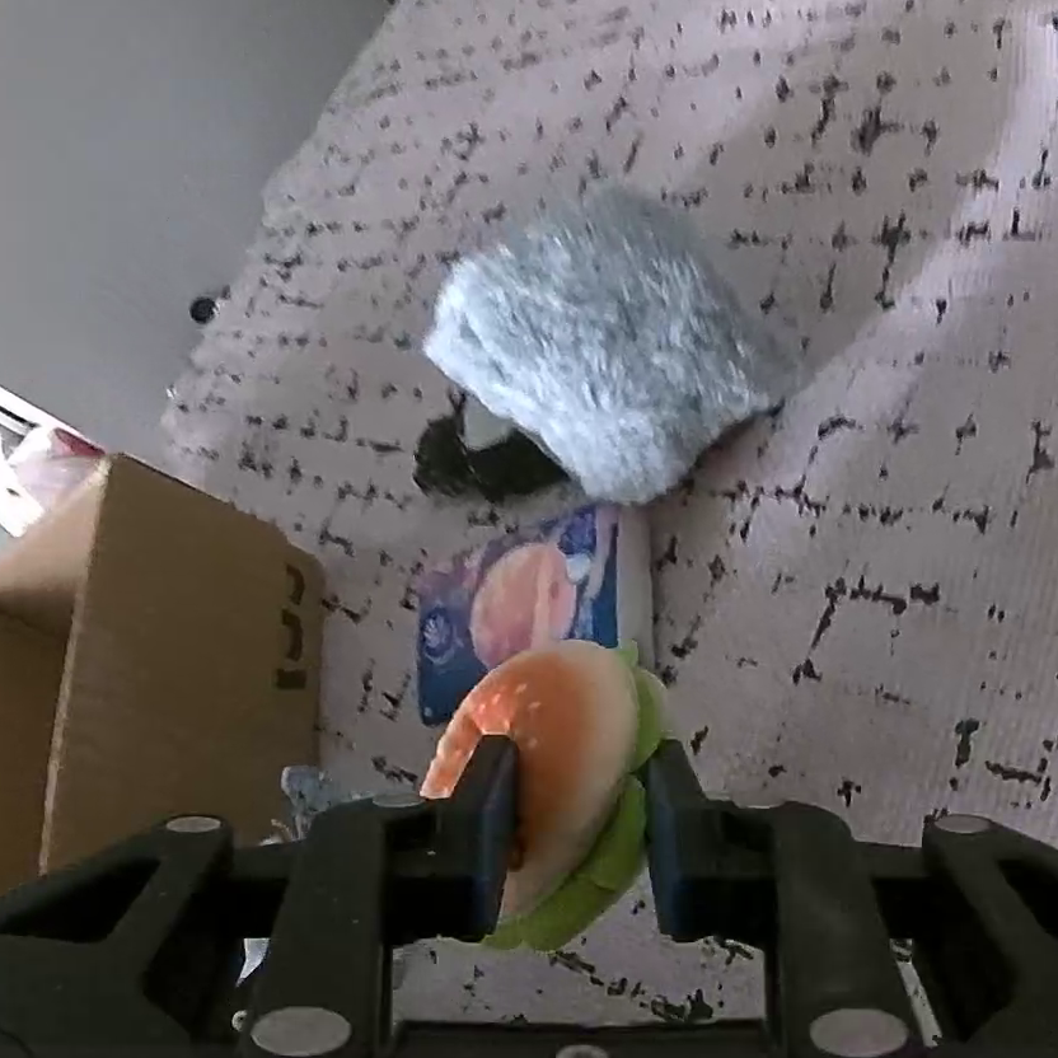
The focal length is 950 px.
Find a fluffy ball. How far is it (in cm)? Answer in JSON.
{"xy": [608, 361], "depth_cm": 19.8}
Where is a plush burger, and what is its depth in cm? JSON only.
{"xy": [557, 736], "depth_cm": 13.0}
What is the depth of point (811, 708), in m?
0.191
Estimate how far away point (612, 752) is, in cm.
12.8
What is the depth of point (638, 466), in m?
0.214
